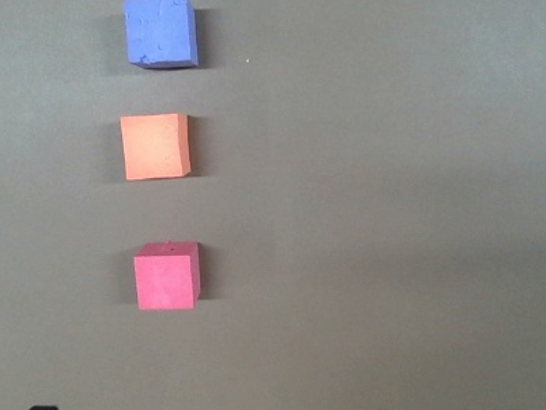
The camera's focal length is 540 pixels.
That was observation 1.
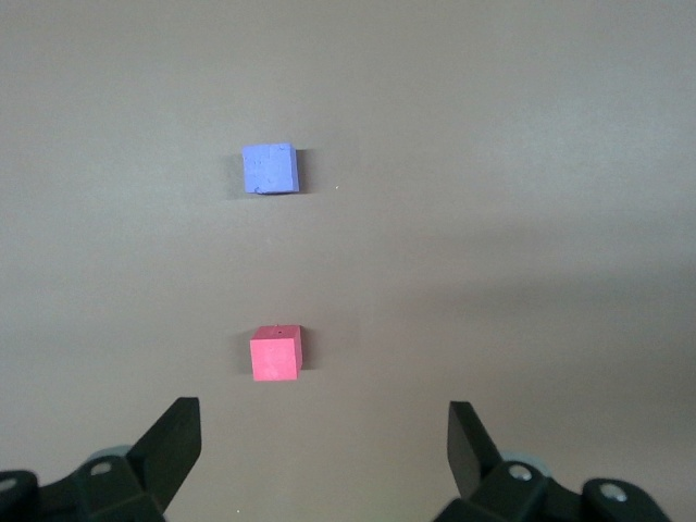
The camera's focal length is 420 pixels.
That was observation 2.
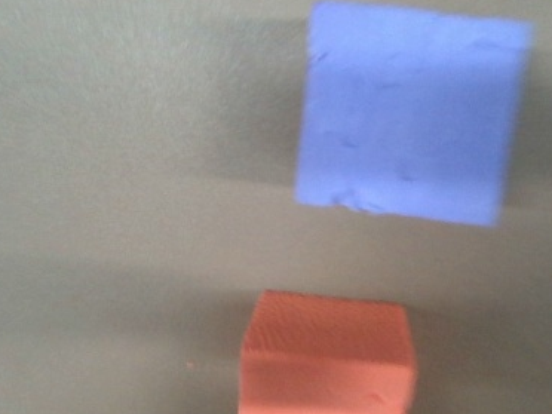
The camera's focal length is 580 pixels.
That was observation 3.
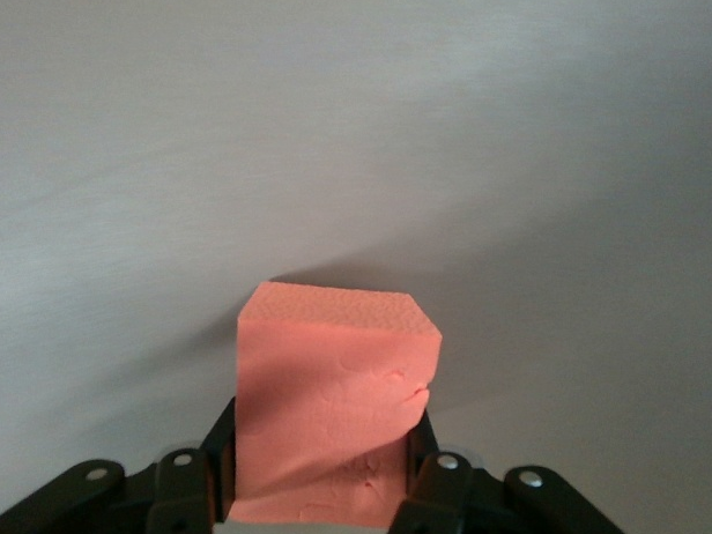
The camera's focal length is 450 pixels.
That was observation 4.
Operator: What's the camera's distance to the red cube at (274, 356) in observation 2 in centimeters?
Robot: 56.8
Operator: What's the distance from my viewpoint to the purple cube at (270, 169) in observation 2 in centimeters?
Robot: 53.2
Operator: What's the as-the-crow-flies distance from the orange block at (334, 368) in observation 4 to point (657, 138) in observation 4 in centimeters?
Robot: 15.4
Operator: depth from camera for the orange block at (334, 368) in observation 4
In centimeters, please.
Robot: 12.9
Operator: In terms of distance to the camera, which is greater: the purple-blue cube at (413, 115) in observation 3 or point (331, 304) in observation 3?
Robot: point (331, 304) in observation 3
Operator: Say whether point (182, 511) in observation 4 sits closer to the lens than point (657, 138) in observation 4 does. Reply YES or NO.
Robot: YES
